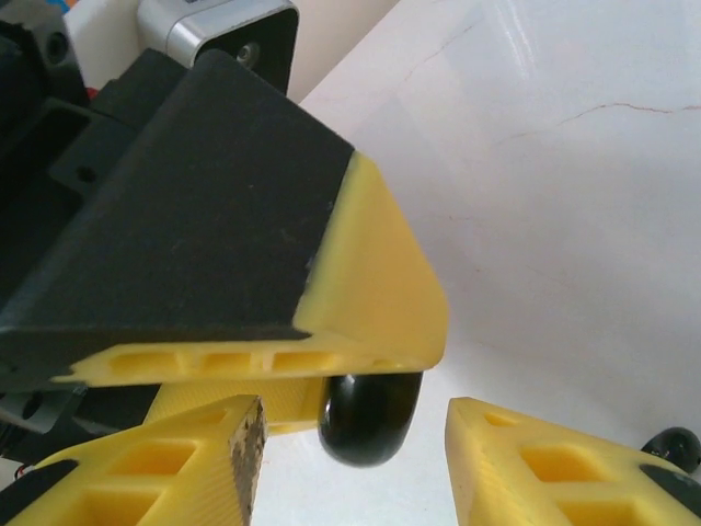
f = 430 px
### what depth is the surface at x=409, y=283 at
Use centimetres.
7.5 cm

### When you look at this picture and think about how far things are from the camera, which would you say is nearer, the surface at x=533, y=238 or the surface at x=505, y=403?
the surface at x=505, y=403

### Of the surface at x=268, y=361 and the surface at x=601, y=48, which sits deeper in the scene?
the surface at x=601, y=48

### For this image, determine the depth of the surface at x=136, y=109. Use centimetres.
7.0 cm

### Quick check: how far is the surface at x=409, y=283 from the surface at x=505, y=403 (centimetres)?
14.8 cm

### what is distance of the surface at x=421, y=487 to the camera
Use centimetres.
19.6 cm

### Based on this photo, what's the distance between the surface at x=136, y=109 and the surface at x=601, y=48 (centimetres)?
32.5 cm

